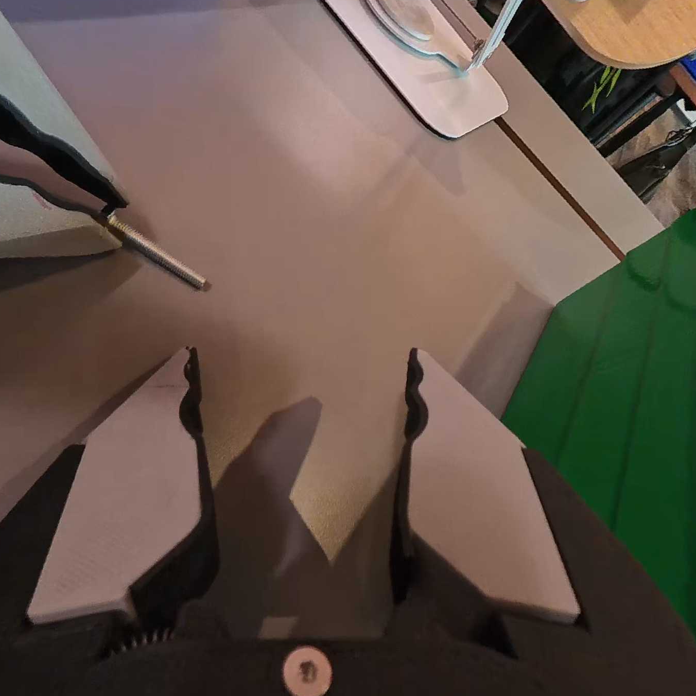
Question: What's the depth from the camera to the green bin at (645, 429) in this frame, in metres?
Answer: It's about 0.139 m away.

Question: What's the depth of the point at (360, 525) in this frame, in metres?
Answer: It's about 0.161 m away.

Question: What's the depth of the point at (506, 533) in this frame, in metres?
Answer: It's about 0.072 m away.

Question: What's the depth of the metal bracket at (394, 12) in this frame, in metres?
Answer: It's about 0.366 m away.

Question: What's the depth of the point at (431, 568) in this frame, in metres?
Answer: It's about 0.066 m away.

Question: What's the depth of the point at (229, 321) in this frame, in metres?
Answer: It's about 0.170 m away.

